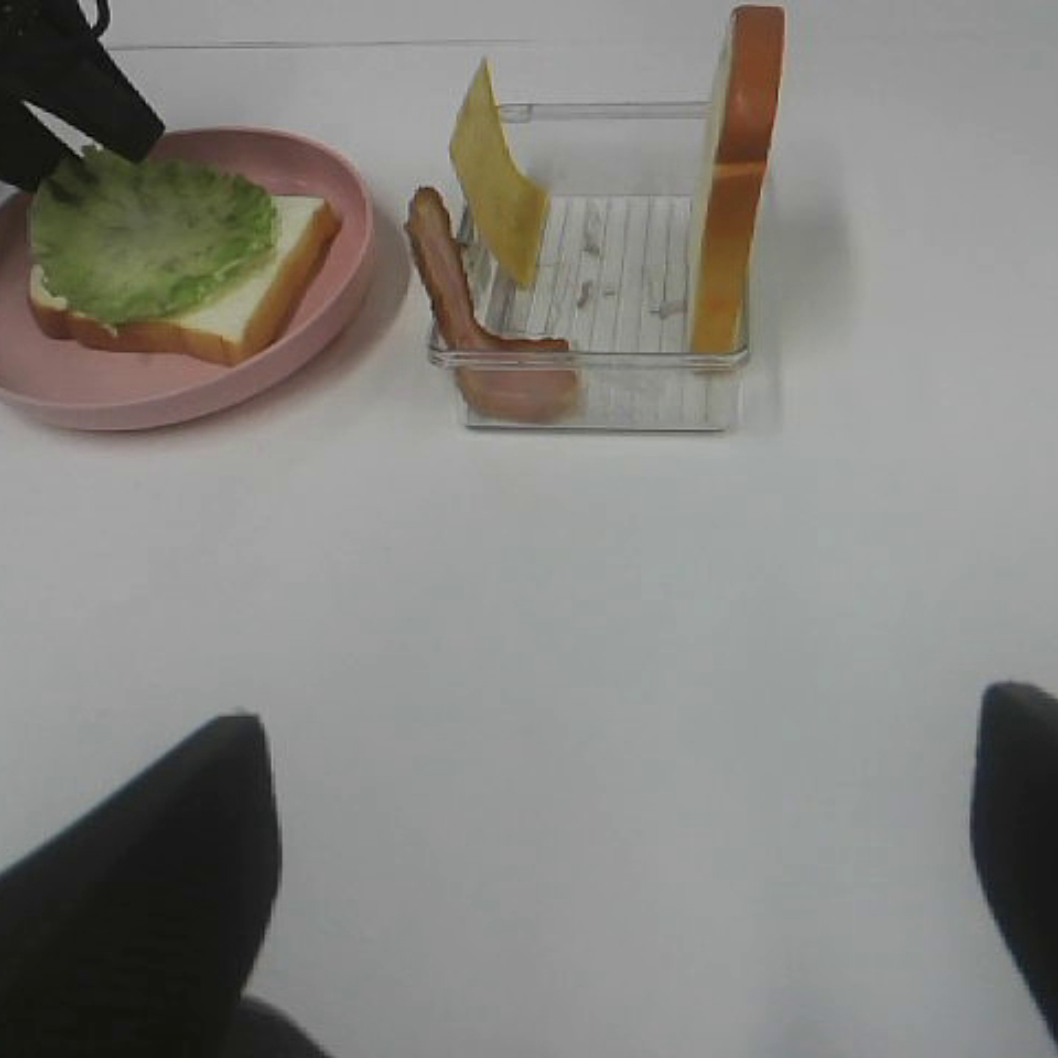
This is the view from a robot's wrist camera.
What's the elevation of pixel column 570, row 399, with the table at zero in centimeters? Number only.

1.9

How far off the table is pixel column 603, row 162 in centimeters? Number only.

1.9

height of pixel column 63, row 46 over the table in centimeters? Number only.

12.7

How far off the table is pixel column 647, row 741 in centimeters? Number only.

0.0

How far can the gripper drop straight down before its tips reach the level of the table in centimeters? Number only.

23.7

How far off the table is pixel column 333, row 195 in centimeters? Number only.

2.0

